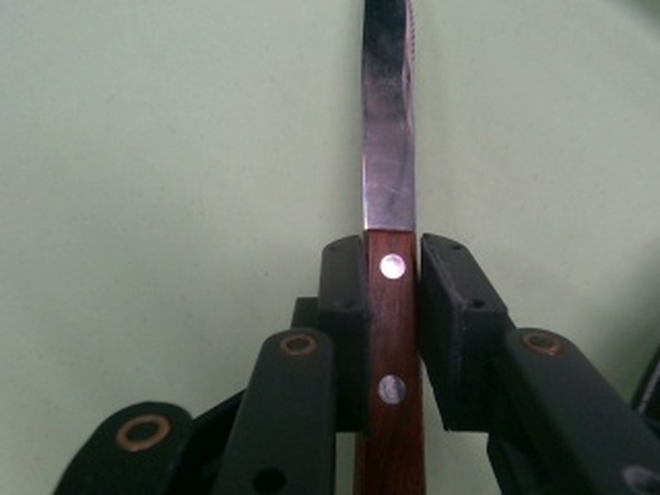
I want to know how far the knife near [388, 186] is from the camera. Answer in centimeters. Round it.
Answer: It's 10 cm away.
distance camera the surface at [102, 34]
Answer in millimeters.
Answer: The camera is 159 mm from the surface at [102, 34].
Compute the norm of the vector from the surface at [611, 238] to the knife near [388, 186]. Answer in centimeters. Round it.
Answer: ~7 cm
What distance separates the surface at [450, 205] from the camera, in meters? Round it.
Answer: I'd estimate 0.13 m.
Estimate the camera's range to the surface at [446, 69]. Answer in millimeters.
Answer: About 142 mm from the camera.
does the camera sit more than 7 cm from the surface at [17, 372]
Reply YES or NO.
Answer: YES
